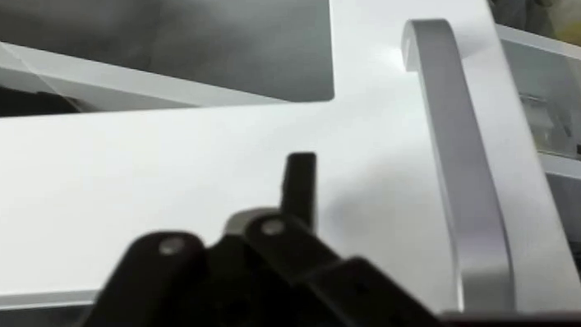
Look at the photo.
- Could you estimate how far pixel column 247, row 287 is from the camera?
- 0.116 metres.
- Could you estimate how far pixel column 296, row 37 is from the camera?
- 0.708 metres.
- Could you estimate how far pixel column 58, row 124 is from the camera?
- 0.192 metres.
